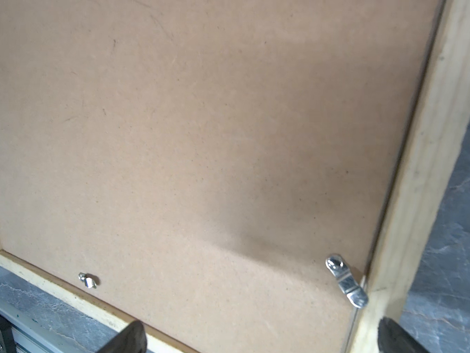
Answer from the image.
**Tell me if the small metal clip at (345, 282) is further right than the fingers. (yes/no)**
Yes

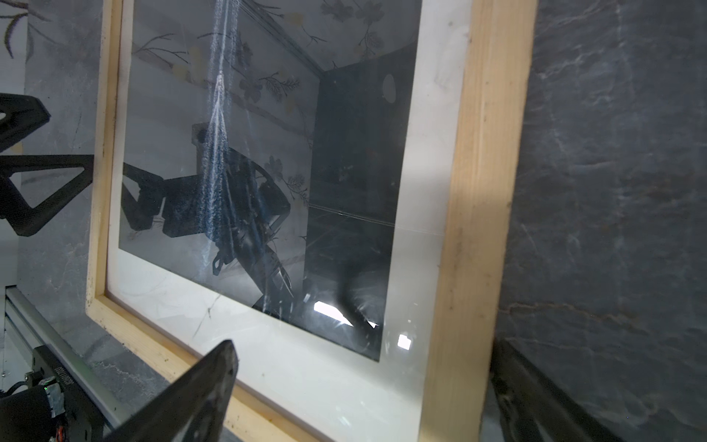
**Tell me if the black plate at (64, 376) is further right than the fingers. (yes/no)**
No

